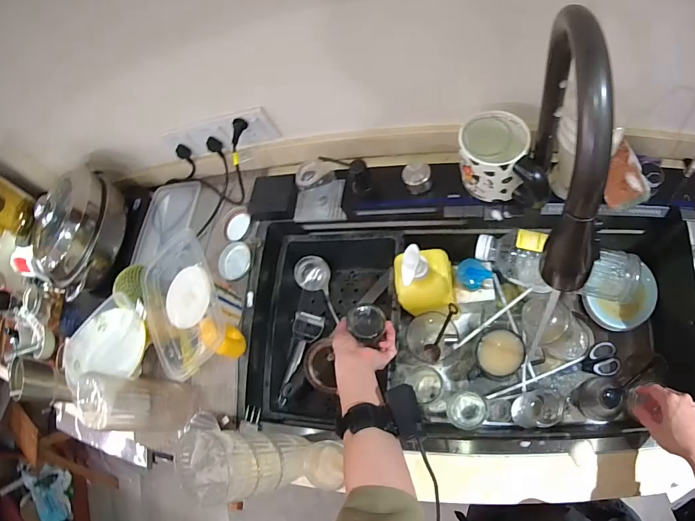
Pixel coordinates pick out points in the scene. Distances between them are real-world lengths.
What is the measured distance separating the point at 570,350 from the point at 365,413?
440 millimetres

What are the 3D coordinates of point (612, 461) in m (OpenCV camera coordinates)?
(0.343, 0.279, 0.423)

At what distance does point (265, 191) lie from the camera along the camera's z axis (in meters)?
0.780

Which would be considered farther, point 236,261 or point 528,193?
point 236,261

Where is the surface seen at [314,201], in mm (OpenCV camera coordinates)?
(-57, -96, 675)

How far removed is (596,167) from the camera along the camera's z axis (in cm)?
23.7

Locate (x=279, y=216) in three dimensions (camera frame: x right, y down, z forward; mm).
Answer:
(-114, -72, 674)

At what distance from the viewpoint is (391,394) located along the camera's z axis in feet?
1.475

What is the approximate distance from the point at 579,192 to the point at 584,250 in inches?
2.79

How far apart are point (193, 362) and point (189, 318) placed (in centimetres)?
7.0

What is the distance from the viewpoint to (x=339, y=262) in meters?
0.764

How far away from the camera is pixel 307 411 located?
66.1 cm

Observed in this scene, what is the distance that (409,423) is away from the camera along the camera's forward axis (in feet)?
1.403

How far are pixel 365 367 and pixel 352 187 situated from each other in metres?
0.282

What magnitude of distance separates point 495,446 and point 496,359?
0.534ft

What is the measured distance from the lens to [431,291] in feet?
1.906

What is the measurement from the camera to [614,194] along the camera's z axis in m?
0.487

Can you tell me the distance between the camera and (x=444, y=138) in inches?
25.20

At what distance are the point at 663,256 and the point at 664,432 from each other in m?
0.342
